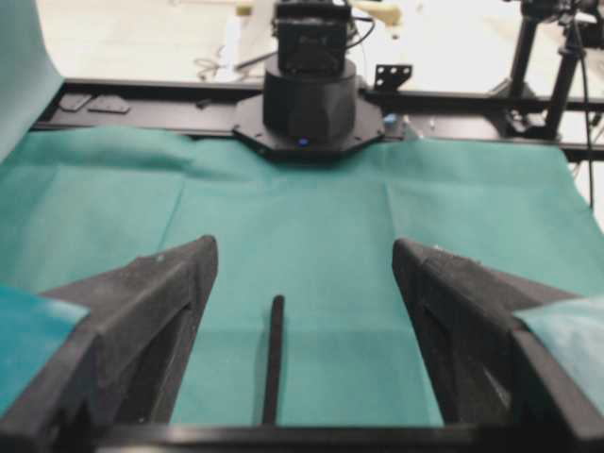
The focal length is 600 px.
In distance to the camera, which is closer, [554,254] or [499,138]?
[554,254]

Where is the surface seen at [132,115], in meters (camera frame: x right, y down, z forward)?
(-0.223, -0.149, 0.835)

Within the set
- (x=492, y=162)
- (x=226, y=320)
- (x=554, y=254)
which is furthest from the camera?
(x=492, y=162)

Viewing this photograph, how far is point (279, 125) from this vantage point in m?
0.757

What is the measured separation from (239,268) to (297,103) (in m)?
0.244

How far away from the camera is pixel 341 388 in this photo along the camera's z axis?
1.479ft

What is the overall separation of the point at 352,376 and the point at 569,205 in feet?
1.347

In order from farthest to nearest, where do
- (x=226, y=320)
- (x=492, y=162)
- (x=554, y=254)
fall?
(x=492, y=162) > (x=554, y=254) > (x=226, y=320)

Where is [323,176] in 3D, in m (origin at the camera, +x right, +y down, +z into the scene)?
(0.038, -0.056, 0.745)

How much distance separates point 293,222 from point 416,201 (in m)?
0.157

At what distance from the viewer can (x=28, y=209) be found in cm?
65.2

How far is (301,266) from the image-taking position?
587mm

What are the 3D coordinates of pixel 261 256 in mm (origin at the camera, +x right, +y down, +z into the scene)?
(-31, 34, 600)

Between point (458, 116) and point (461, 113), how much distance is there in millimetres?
13

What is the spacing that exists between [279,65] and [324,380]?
0.406 metres

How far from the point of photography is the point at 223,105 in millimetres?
877

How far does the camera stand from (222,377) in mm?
457

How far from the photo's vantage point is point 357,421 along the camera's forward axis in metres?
0.425

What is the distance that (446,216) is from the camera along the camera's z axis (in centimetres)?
68.4

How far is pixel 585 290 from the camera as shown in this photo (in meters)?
0.570

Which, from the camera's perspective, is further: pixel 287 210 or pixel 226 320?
pixel 287 210

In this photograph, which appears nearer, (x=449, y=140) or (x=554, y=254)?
(x=554, y=254)

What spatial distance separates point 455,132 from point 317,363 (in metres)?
0.518
